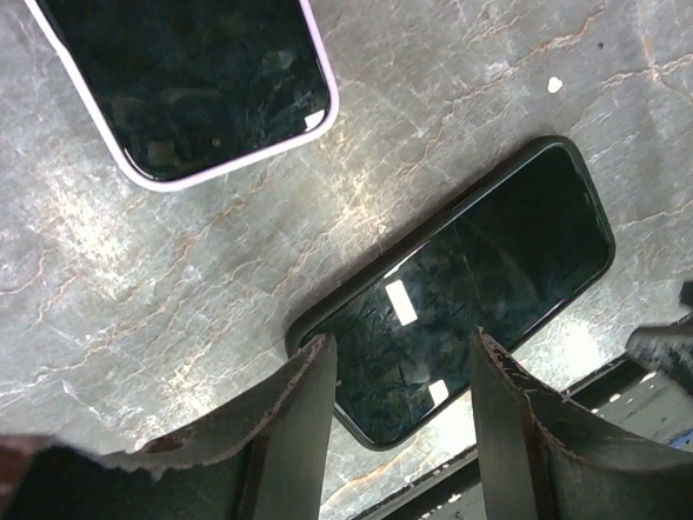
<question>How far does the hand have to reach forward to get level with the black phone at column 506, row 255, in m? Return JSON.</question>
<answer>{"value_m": 0.071}</answer>
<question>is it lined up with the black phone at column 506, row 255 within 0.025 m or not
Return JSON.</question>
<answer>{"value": false}</answer>
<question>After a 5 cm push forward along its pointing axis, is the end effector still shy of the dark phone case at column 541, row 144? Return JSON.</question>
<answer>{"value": true}</answer>
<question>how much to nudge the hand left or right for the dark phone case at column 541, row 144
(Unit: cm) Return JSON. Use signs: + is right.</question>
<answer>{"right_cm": 5.9}</answer>
